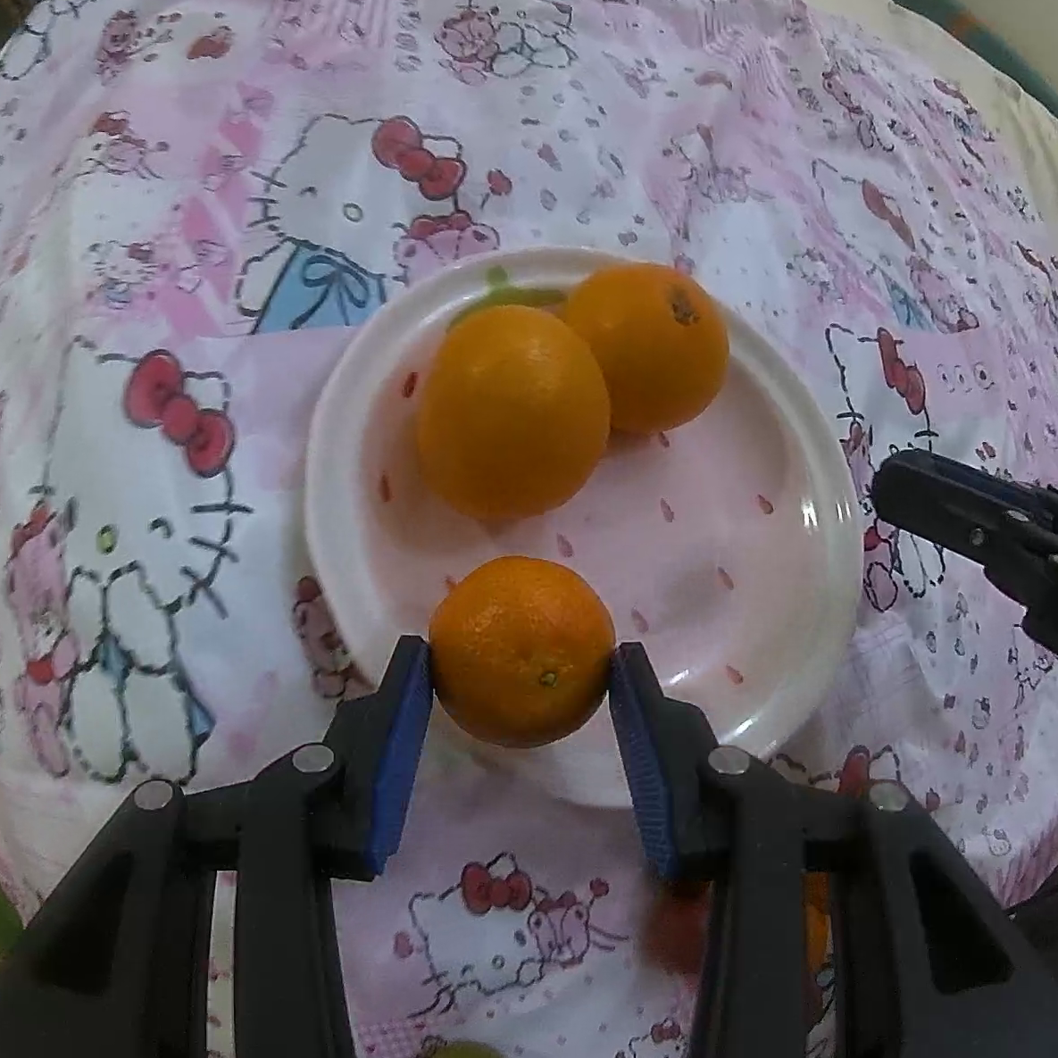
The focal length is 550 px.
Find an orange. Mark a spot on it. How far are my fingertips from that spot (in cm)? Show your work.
Where the fingertips would meet: pixel (517, 659), depth: about 13.1 cm
Orange: pixel (522, 638), depth: about 11.1 cm
Forward = object depth - fingertip depth = 11.1 - 13.1 = -2.0 cm
Right of the fingertips: about 0.1 cm
Down from the fingertips: about -1.0 cm
Straight-line distance = sqrt(forward^2 + right^2 + down^2) = sqrt((-2.0)^2 + 0.1^2 + (-1.0)^2) = 2.2 cm
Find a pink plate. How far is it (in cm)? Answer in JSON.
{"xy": [716, 537], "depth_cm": 19.9}
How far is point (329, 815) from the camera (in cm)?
6.8
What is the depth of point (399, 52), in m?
0.230
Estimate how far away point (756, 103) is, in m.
0.287
